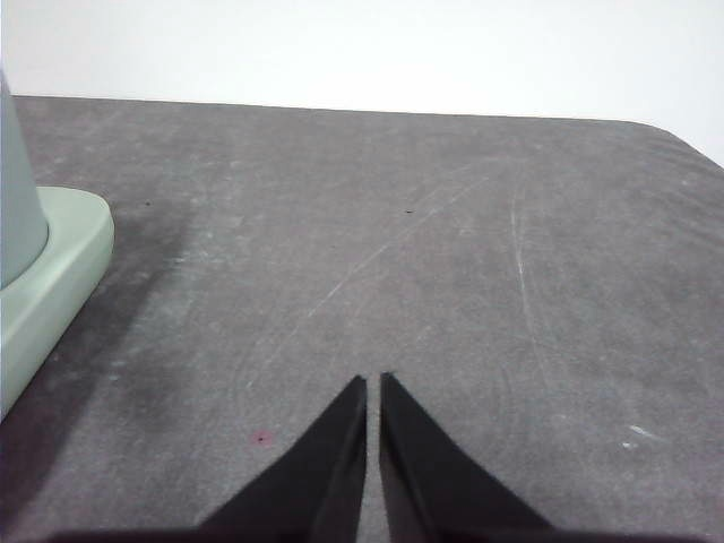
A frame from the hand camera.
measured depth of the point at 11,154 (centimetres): 24.4
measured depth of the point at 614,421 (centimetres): 27.0
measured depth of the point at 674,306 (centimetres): 35.9
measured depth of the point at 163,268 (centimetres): 36.0
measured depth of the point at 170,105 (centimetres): 65.4
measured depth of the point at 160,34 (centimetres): 63.0
